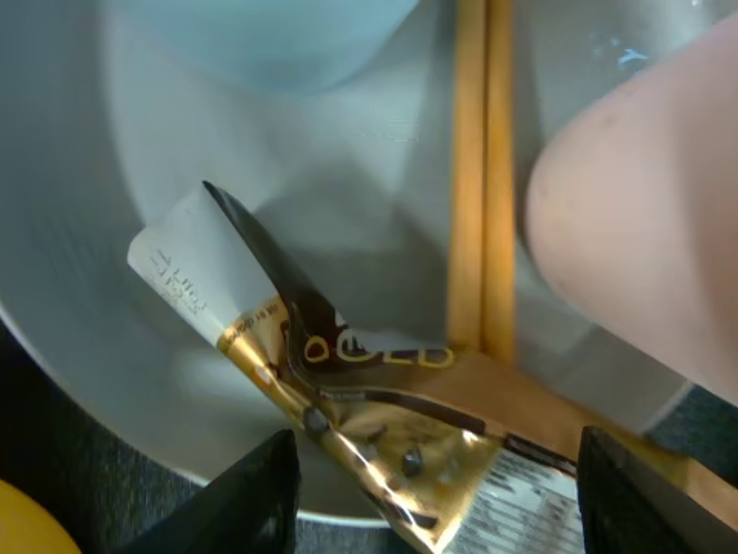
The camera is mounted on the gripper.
### State whether the pink cup appears left or right of the gripper.
right

### Find the depth of the pink cup. Use centimetres. No need to be exact.
6

